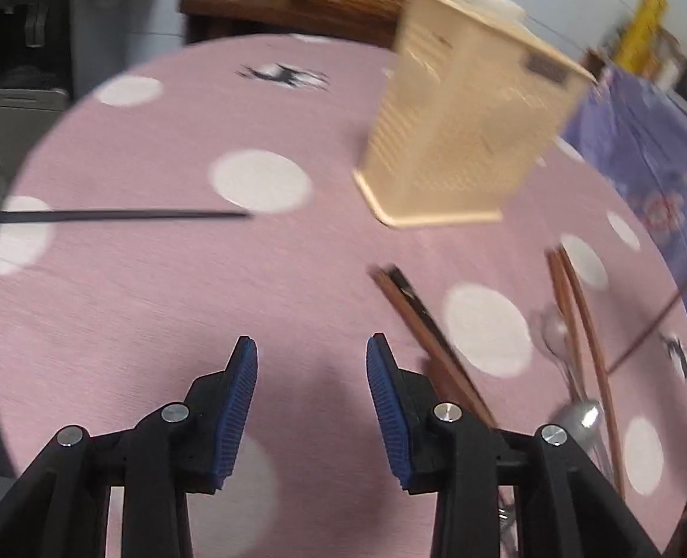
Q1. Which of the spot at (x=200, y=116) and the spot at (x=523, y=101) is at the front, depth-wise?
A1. the spot at (x=523, y=101)

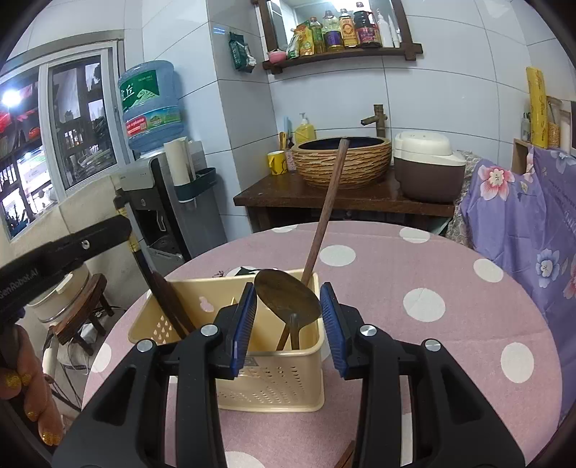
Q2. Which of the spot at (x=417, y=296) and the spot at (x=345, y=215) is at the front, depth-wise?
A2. the spot at (x=417, y=296)

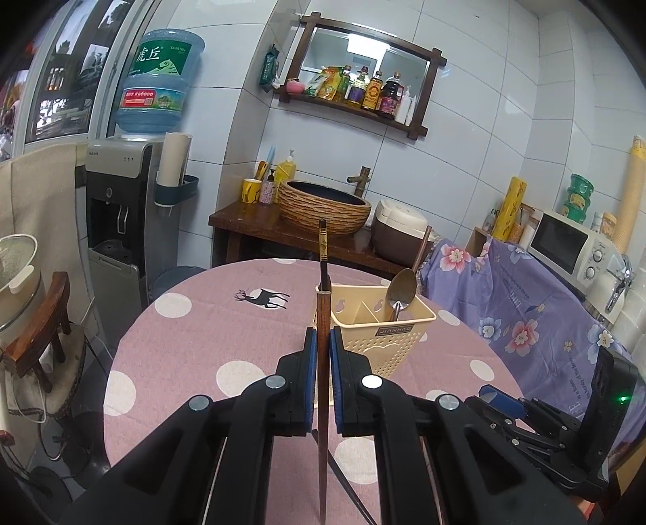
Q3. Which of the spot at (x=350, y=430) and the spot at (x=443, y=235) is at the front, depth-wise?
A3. the spot at (x=350, y=430)

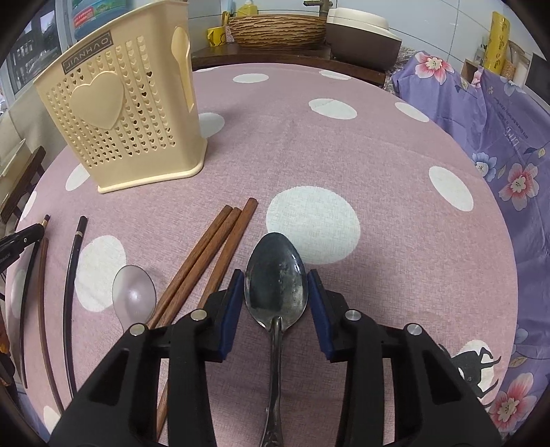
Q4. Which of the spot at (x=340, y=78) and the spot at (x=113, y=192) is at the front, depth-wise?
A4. the spot at (x=113, y=192)

